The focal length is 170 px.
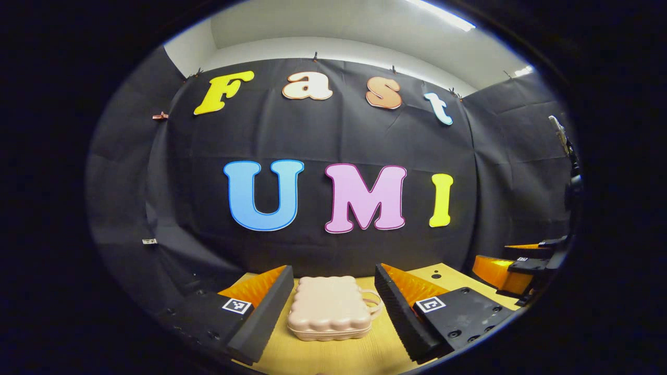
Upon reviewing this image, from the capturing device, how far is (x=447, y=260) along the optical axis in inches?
27.36

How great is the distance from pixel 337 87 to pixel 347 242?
78.6 centimetres

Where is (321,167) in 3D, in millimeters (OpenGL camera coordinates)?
(-43, 96, -623)

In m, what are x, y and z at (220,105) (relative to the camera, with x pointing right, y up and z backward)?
(-0.563, 0.484, -0.593)

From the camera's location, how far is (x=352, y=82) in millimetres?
658

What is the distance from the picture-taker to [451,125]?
728 mm

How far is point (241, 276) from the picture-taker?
0.63m

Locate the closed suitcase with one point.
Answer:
[329,308]

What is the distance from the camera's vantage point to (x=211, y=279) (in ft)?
1.91

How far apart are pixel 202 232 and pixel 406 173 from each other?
3.168 ft

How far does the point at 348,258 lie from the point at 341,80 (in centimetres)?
93.3

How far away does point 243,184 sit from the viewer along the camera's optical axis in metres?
0.59

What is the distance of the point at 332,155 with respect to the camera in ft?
2.03

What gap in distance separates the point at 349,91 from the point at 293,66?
0.38 m

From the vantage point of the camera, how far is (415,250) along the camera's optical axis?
66.9 centimetres

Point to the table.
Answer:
[333,354]
